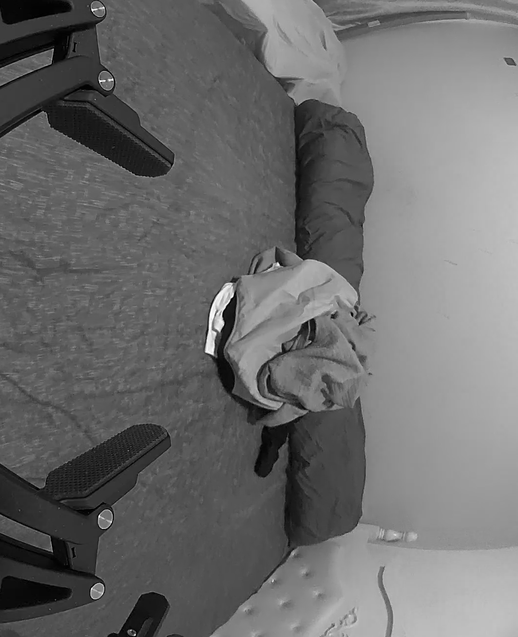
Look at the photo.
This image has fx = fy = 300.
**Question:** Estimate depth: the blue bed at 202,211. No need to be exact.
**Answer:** approximately 620 mm

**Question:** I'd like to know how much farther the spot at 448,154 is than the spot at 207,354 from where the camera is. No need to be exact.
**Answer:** approximately 294 mm

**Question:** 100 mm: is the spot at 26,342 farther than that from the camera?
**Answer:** yes

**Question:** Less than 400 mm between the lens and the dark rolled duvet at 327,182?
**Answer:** no

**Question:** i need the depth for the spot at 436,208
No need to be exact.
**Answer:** approximately 1017 mm

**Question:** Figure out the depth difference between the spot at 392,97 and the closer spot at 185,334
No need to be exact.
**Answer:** approximately 443 mm

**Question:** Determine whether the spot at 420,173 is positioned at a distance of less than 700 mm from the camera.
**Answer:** no

